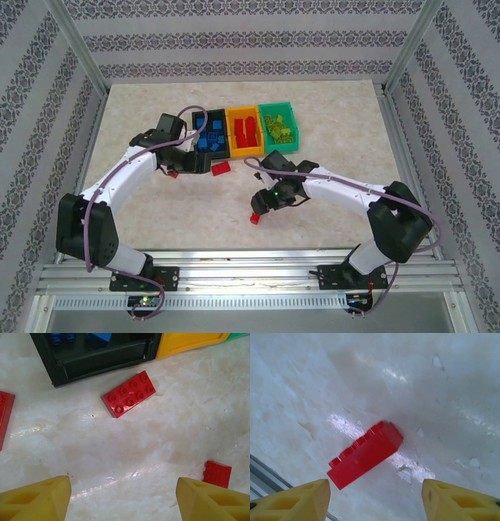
1. What is the depth value of the metal rail at [265, 472]?
1. 6.5 centimetres
2. 11.5 centimetres
3. 20.3 centimetres
4. 3.7 centimetres
3
2. Needed: the hand-frame displacement taking the fingertips to the red lego at [365, 452].
0.8 centimetres left, then 0.7 centimetres up, then 2.6 centimetres forward
3. How far should you strafe to line up with the metal rail at [265, 472]?
1. 14.6 centimetres right
2. 14.6 centimetres left
2
